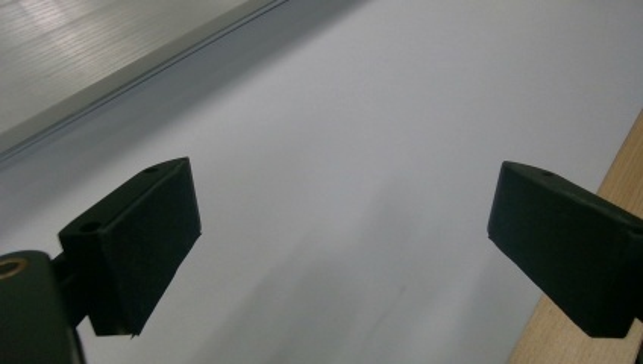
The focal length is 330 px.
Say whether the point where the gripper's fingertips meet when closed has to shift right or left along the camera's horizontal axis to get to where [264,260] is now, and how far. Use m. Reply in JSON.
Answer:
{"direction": "left", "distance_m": 0.035}

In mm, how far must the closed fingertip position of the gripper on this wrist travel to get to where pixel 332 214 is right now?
50

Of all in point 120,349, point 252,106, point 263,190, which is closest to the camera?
point 120,349

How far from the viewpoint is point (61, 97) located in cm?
17.7

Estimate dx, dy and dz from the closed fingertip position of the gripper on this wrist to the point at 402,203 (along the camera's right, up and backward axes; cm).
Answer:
(3.0, -0.9, -5.2)

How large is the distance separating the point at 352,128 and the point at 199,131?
0.09 metres

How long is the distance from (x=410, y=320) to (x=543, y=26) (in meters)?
0.25

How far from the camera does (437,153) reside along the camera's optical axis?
18.1cm

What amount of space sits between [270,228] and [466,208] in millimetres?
96

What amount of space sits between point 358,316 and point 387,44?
0.607 feet

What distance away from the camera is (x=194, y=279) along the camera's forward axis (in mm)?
141

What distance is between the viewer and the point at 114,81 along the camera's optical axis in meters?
0.19

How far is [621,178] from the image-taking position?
0.17 m

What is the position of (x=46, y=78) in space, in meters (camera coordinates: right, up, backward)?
(-0.156, 0.059, -0.185)

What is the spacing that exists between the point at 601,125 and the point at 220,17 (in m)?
0.25

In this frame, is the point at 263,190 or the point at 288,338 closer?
the point at 288,338

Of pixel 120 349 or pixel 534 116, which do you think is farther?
pixel 534 116

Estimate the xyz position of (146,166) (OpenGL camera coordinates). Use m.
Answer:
(-0.092, 0.009, -0.173)

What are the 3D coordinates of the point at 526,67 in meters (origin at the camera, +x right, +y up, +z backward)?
(0.141, 0.079, -0.225)

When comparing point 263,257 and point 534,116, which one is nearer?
point 263,257

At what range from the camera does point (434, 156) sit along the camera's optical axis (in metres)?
0.18

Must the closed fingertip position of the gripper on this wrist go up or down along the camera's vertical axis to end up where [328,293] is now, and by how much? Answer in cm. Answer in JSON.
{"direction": "down", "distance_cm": 4.5}

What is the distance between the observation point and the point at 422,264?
0.480ft

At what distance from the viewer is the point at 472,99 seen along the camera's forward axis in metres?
0.21

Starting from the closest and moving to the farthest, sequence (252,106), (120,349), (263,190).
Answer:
(120,349)
(263,190)
(252,106)

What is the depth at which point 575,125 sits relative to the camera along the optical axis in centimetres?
19.7

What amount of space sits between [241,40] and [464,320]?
0.717 feet
